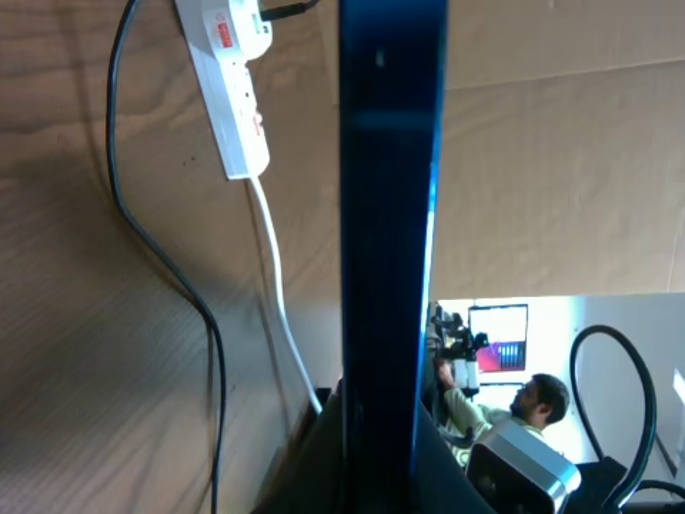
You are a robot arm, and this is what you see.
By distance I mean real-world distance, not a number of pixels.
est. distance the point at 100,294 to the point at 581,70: 74.0 cm
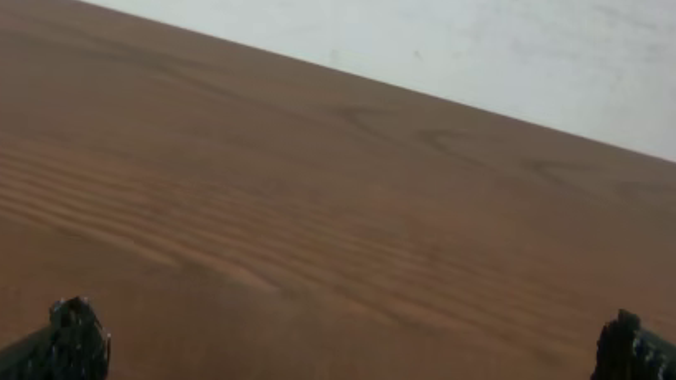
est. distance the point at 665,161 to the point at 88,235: 60.5 cm
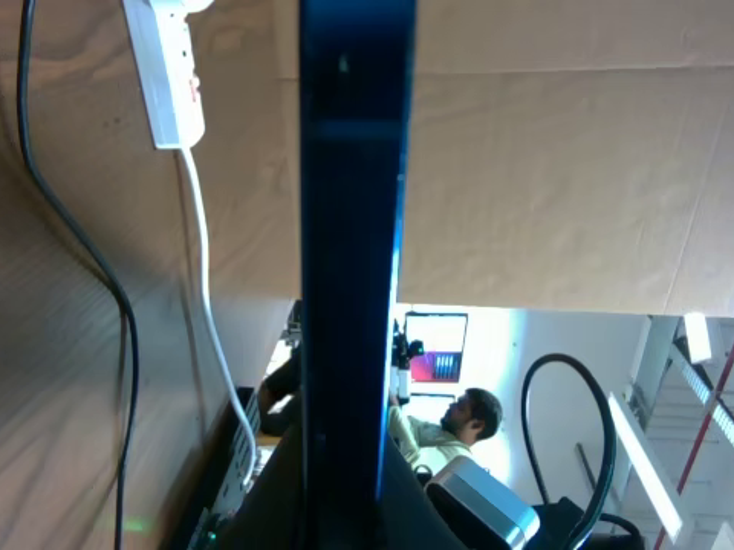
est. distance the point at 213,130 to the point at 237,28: 15.9 cm
